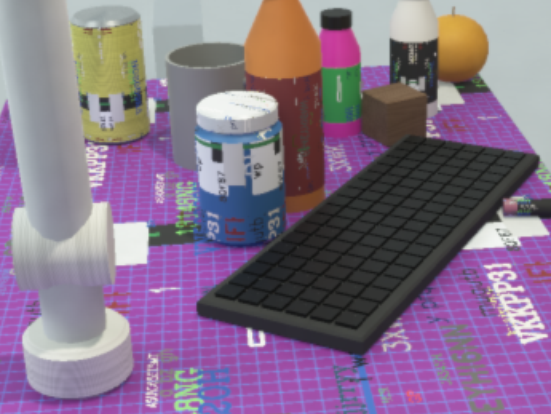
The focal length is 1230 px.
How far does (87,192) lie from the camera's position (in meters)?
0.742

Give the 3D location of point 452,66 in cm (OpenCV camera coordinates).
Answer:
(18.5, -14.7, 128.0)

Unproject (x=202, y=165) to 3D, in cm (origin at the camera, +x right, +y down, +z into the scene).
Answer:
(-5.7, -3.2, 95.1)

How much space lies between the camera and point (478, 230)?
0.971 metres

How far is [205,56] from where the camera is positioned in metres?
1.150

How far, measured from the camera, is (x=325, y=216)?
975 mm

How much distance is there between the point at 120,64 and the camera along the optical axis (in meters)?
1.151

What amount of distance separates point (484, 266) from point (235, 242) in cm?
19.3

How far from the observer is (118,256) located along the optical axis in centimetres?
96.4

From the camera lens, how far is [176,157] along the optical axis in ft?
3.712

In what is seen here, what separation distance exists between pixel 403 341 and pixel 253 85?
0.271 metres

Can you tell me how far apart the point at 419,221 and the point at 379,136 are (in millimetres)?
211

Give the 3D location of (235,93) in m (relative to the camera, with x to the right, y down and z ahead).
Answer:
(-0.031, -0.089, 0.971)

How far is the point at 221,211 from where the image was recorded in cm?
95.4

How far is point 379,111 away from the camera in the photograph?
1147mm
